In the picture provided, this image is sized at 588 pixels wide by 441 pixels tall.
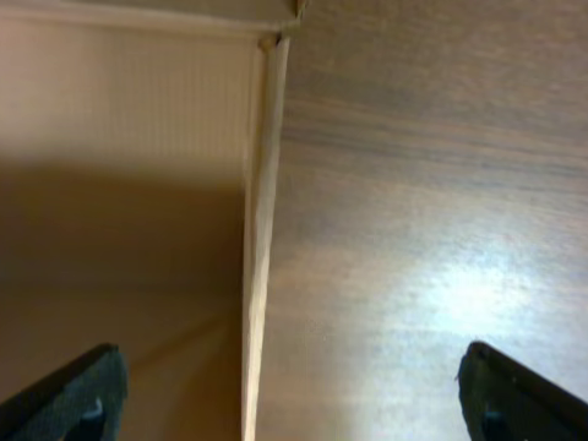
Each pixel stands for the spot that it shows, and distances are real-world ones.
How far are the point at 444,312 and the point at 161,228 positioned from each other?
0.592 feet

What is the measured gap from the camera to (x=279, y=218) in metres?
0.21

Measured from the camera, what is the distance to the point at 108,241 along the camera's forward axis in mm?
209

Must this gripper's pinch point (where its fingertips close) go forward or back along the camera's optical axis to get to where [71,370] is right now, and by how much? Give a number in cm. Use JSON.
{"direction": "back", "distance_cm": 1.8}

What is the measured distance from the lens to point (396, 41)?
0.18m

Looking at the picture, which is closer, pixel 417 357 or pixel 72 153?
pixel 72 153

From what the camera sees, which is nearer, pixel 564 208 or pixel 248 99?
pixel 248 99

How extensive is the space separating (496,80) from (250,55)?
12.0 centimetres

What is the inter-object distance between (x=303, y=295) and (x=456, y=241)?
95 mm

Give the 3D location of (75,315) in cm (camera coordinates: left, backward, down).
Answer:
(11.3, -20.5, 4.9)

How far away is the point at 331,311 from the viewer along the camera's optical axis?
0.24 m

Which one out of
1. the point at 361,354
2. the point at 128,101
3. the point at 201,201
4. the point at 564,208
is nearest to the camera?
the point at 128,101

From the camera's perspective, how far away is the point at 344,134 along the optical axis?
197mm

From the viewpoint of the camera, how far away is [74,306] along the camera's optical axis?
20.9 cm

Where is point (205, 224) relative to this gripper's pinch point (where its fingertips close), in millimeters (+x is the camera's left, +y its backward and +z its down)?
(47, -115, -32)

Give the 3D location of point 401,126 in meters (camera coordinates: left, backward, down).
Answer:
(-0.054, -0.199, -0.047)

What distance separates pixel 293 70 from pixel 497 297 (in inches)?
7.48

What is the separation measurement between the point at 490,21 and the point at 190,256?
7.40 inches

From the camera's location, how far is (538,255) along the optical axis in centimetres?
24.2

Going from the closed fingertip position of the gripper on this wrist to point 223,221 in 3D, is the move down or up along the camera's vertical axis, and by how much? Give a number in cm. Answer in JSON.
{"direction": "up", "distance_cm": 3.4}

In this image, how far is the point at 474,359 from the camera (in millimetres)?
88

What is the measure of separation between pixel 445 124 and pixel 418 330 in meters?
0.13

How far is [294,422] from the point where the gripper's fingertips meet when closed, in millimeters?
218

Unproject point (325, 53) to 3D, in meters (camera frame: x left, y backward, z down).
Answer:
(-0.014, -0.181, -0.076)

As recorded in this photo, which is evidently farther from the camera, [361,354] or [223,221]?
[361,354]

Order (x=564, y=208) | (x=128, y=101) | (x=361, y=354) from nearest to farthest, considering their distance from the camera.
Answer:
(x=128, y=101) → (x=564, y=208) → (x=361, y=354)

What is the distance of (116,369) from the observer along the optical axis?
9.2cm
